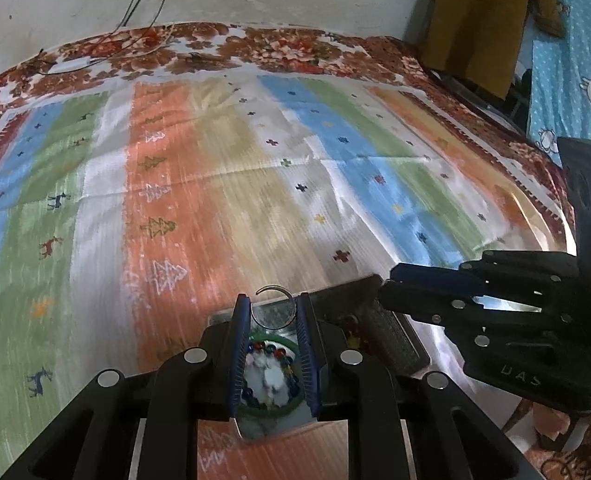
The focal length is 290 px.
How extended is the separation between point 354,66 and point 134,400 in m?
1.099

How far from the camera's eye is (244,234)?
31.5 centimetres

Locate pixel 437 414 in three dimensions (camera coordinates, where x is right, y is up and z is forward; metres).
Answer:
(0.036, -0.043, 0.054)

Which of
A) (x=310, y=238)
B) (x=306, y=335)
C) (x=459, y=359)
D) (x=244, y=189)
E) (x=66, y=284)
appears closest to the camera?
(x=306, y=335)

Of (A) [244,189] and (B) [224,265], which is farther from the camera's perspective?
(A) [244,189]

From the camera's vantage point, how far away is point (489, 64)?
754 mm

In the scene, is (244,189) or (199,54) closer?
(244,189)

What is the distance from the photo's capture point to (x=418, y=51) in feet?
3.223

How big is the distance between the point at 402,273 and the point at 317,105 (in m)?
0.532

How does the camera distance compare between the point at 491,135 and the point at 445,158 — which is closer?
the point at 445,158

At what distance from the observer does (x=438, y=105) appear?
34.16 inches

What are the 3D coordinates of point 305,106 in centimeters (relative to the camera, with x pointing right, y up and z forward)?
(2.6, 29.0, 57.3)

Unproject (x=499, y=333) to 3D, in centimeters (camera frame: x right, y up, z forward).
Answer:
(9.2, -4.2, 9.9)

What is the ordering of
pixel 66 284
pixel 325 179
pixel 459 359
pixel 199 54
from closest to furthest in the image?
pixel 66 284, pixel 459 359, pixel 325 179, pixel 199 54

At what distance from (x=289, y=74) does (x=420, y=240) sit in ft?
1.973

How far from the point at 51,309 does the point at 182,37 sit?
917 millimetres

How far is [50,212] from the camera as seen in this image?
0.265m

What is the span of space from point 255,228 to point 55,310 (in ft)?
0.789

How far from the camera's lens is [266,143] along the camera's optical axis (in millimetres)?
441

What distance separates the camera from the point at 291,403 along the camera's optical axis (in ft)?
0.674

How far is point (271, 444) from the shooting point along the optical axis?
7.02 inches

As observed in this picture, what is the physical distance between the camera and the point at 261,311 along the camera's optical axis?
21.1 centimetres

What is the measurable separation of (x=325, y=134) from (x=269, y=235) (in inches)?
10.55
